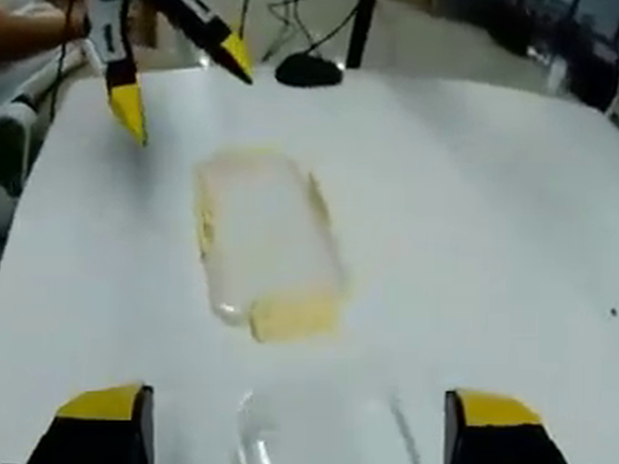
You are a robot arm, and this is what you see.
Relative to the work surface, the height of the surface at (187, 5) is 15.7 cm.
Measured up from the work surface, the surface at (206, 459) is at 0.0 cm.
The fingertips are 11.3 cm off the work surface.
